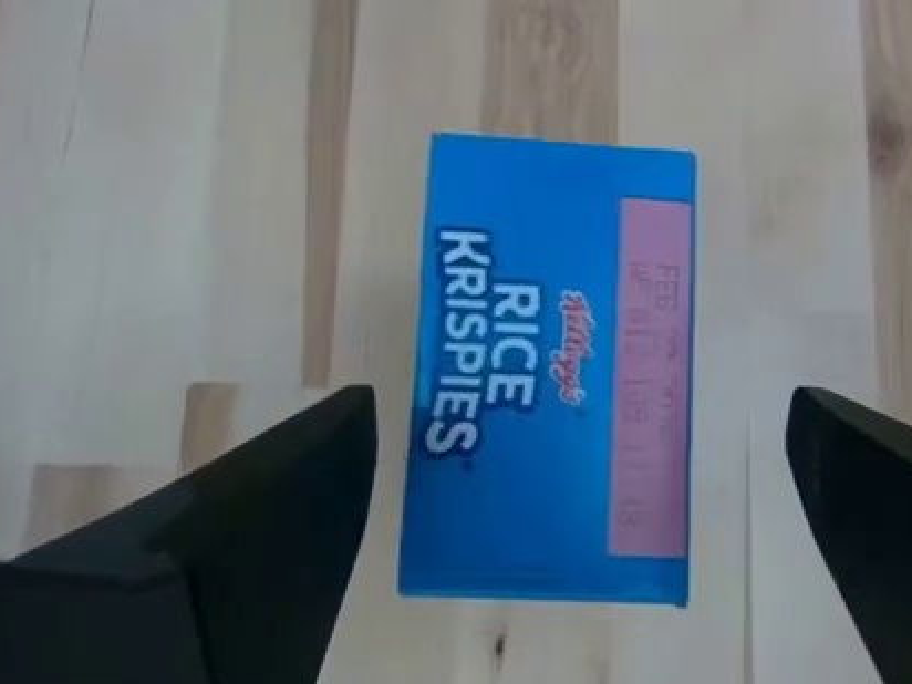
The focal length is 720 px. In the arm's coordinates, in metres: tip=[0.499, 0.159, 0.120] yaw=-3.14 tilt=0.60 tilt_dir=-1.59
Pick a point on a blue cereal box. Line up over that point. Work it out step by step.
Blue cereal box: pixel (547, 450)
Where the gripper would land: (584, 420)
Gap right in the image ≈ -0.006 m
Gap up in the image ≈ -0.005 m
Image right, in the arm's axes = (cos(yaw), sin(yaw)) = (cos(-3.14), sin(-3.14)) = (-1.000, -0.002)
Image up, in the arm's axes = (-sin(yaw), cos(yaw)) = (0.002, -1.000)
Move = gap right · image right + gap up · image up = -0.006 · (-1.000, -0.002) + (-0.005) · (0.002, -1.000) = (0.006, 0.005) m
Goal = tip + move = (0.499, 0.159) + (0.006, 0.005) = (0.505, 0.164) m
Distance to move = √(0.006² + 0.005²) = 0.008 m
Already lined up (within 0.02 m)? 0.008 < 0.02, so yes
